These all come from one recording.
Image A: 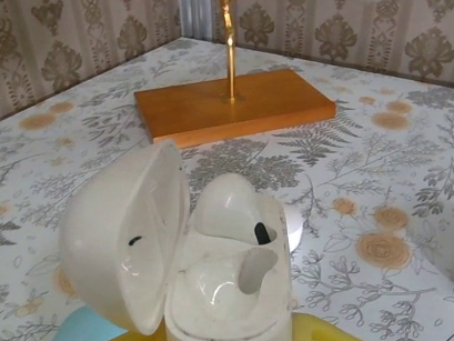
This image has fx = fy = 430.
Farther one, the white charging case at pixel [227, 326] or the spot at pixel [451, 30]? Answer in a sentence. Between the white charging case at pixel [227, 326] and the spot at pixel [451, 30], the more distant from the lens is the spot at pixel [451, 30].
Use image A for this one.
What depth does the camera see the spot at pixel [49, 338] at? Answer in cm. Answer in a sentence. Relative to the camera, the spot at pixel [49, 338] sits at a depth of 26.8 centimeters.
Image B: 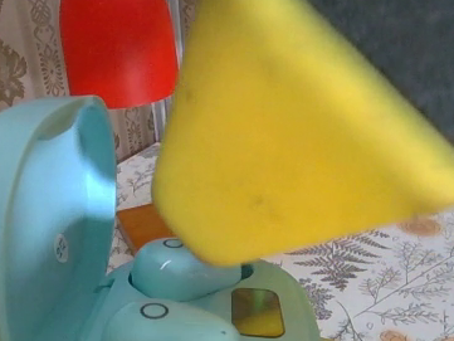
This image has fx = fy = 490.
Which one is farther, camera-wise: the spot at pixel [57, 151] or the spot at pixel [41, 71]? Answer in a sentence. Seen from the camera, of the spot at pixel [57, 151] and the spot at pixel [41, 71] the further one is the spot at pixel [41, 71].
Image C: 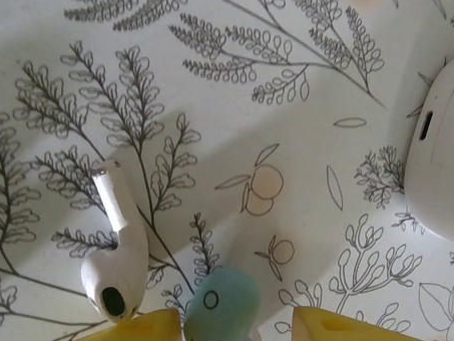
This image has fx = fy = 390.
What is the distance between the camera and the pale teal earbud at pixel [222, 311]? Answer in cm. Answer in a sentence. The distance between the lens and the pale teal earbud at pixel [222, 311] is 8.7 centimeters.
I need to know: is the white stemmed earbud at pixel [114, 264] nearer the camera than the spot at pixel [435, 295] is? yes
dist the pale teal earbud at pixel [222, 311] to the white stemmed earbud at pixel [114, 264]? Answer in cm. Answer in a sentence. The distance separating the pale teal earbud at pixel [222, 311] and the white stemmed earbud at pixel [114, 264] is roughly 2.6 centimeters.
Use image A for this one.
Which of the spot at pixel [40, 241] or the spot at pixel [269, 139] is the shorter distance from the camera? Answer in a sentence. In the depth comparison of the spot at pixel [40, 241] and the spot at pixel [269, 139], the closer one is the spot at pixel [40, 241].
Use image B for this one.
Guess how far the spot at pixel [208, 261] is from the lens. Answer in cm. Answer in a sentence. The camera sees the spot at pixel [208, 261] at a depth of 6.8 centimeters.
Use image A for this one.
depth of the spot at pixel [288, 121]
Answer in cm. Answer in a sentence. The spot at pixel [288, 121] lies at roughly 48.4 centimeters from the camera.
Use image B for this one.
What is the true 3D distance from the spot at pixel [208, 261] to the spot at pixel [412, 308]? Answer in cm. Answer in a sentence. The distance of the spot at pixel [208, 261] from the spot at pixel [412, 308] is about 35.0 centimeters.
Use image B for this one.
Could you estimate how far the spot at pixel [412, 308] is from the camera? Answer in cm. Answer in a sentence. The spot at pixel [412, 308] has a depth from the camera of 37.5 centimeters.
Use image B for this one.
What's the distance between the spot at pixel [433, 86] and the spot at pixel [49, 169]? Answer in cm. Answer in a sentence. The distance from the spot at pixel [433, 86] to the spot at pixel [49, 169] is 5.7 centimeters.
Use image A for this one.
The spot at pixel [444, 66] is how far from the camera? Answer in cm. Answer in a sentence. The spot at pixel [444, 66] has a depth from the camera of 61.6 centimeters.
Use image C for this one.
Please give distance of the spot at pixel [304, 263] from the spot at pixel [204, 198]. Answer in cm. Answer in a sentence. Between the spot at pixel [304, 263] and the spot at pixel [204, 198], the distance is 3.6 centimeters.
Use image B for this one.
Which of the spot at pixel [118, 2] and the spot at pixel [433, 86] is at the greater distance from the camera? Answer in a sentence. Of the spot at pixel [118, 2] and the spot at pixel [433, 86], the more distant from the viewpoint is the spot at pixel [118, 2].
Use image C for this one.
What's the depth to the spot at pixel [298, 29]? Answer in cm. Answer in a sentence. As far as I can tell, the spot at pixel [298, 29] is 9.8 centimeters from the camera.
